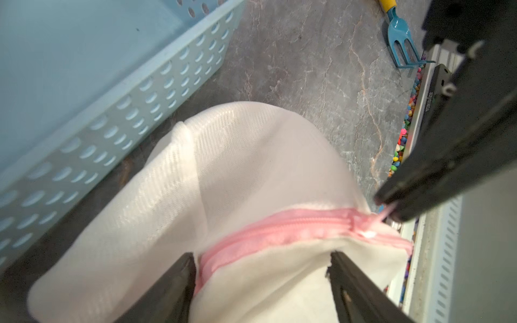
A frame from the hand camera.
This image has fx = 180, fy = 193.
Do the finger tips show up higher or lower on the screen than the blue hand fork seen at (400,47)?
Lower.
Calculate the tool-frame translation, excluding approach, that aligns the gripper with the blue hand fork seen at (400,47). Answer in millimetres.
Right by 243 millimetres; up by 108 millimetres.
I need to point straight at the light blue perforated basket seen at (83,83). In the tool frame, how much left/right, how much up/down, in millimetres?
Left by 146 millimetres; up by 72 millimetres.
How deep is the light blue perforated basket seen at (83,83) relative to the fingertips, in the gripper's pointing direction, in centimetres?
9.8 centimetres.
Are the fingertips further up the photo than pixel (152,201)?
No.
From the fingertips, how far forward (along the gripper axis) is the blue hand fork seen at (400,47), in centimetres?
30.2 centimetres.
